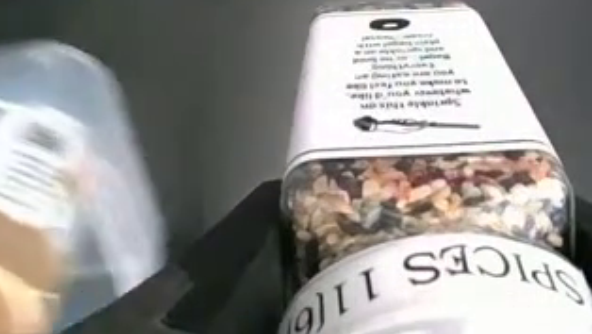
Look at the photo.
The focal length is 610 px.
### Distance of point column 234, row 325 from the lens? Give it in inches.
About 2.9 in

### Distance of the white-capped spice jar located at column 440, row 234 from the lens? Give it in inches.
About 2.9 in

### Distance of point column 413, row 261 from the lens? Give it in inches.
About 2.8 in

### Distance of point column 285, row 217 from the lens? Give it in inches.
About 3.4 in

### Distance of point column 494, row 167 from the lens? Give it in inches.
About 3.1 in

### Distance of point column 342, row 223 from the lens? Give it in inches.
About 3.2 in

